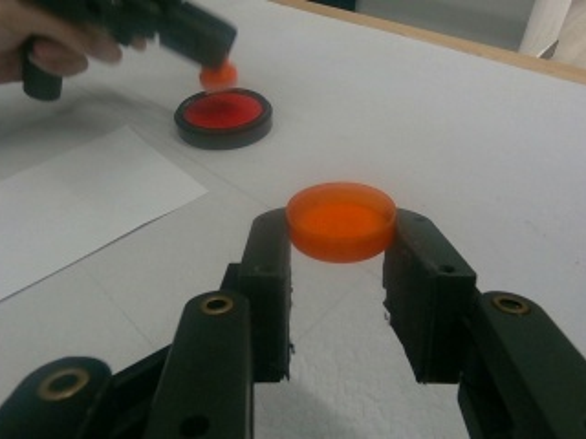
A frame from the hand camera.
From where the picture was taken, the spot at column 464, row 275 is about 7 cm away.
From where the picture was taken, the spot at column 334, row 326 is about 17 cm away.
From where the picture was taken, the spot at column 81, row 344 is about 16 cm away.
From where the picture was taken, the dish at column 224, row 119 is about 27 cm away.
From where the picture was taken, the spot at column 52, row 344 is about 16 cm away.
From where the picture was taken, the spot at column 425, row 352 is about 7 cm away.
